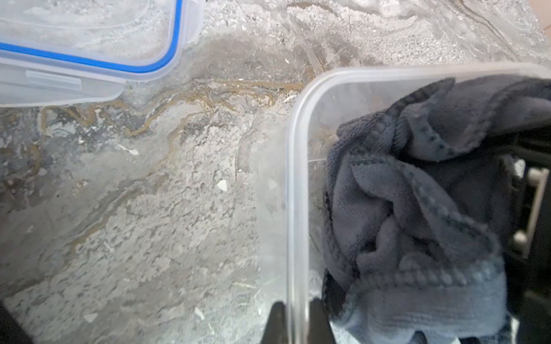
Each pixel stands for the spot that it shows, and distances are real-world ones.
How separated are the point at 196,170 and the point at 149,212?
28 millimetres

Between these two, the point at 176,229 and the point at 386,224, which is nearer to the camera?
the point at 386,224

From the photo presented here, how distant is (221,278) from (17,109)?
0.387 feet

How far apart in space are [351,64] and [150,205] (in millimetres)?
151

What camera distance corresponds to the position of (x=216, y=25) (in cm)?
18.3

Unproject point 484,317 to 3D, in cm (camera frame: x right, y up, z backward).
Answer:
(6.5, -4.2, -9.4)

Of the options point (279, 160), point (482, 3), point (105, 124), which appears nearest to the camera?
point (105, 124)

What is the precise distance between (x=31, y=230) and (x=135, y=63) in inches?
3.33

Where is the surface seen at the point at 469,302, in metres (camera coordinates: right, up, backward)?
(0.060, -0.038, -0.094)

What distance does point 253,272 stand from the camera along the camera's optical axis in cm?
16.6

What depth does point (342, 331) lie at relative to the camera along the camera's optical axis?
0.175 meters

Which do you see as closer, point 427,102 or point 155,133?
point 427,102

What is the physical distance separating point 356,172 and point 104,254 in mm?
119

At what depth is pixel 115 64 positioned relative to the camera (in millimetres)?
162

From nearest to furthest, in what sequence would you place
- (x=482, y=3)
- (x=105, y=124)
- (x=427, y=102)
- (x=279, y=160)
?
(x=427, y=102), (x=105, y=124), (x=279, y=160), (x=482, y=3)

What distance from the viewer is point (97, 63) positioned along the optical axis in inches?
6.30

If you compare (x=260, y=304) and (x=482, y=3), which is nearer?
(x=260, y=304)

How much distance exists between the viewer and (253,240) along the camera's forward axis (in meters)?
0.169

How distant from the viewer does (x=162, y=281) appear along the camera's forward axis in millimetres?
154

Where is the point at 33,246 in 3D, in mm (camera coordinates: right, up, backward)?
(-101, -28, -143)

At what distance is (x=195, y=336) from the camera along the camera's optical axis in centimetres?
15.5

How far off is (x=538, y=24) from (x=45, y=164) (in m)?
0.438

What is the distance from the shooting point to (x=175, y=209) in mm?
161
